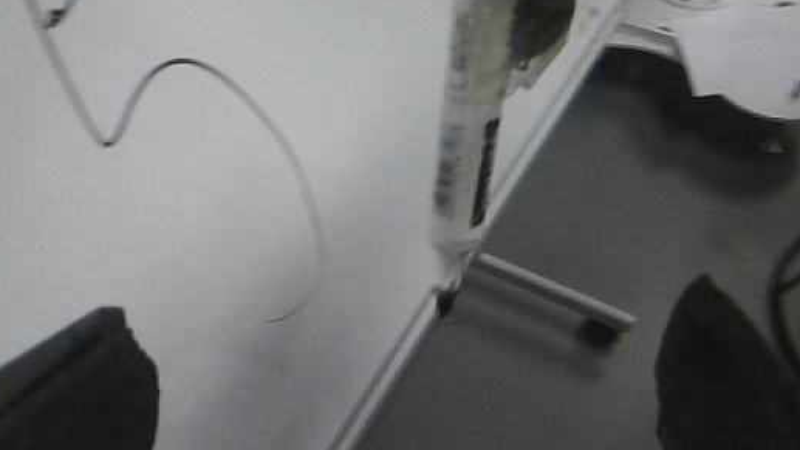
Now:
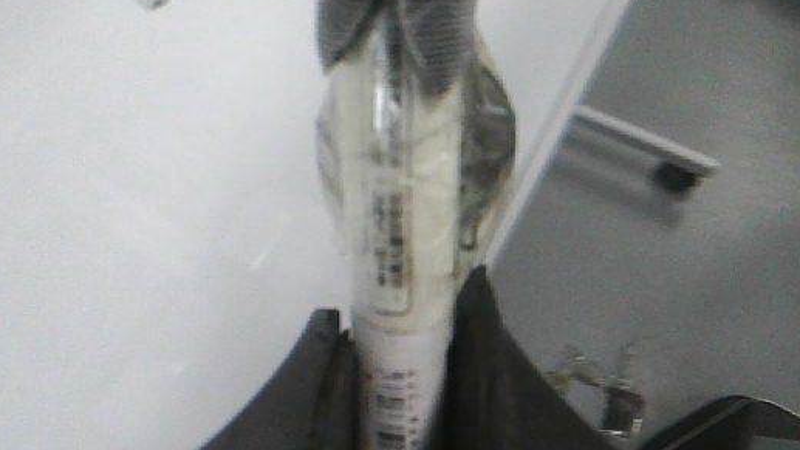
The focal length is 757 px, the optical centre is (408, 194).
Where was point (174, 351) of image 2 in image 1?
out of view
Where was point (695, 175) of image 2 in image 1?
[616, 331]
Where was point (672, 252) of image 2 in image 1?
[602, 406]
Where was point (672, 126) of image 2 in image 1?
[596, 283]
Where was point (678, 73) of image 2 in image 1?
[600, 234]
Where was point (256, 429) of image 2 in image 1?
on the gripper
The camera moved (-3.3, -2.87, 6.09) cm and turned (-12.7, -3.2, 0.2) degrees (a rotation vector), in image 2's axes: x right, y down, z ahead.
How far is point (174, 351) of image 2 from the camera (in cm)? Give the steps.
In image 1: out of view, so can't triangulate
Estimated depth ≈ 32.6 cm
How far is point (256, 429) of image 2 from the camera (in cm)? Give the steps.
In image 1: it moves with the camera, so can't triangulate
Estimated depth ≈ 8.5 cm
